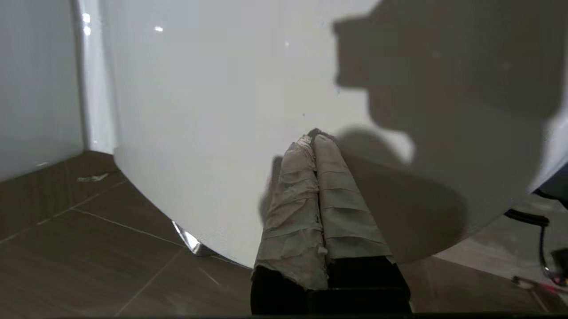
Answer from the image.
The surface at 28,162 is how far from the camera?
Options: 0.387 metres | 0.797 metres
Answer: 0.387 metres
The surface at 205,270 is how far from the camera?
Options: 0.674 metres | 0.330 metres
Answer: 0.674 metres
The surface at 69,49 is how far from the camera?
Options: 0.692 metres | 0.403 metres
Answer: 0.403 metres
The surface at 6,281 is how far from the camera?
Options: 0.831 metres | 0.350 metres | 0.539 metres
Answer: 0.539 metres
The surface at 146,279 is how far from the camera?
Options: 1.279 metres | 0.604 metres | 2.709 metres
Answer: 0.604 metres
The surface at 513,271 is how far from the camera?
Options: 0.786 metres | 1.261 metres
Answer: 0.786 metres
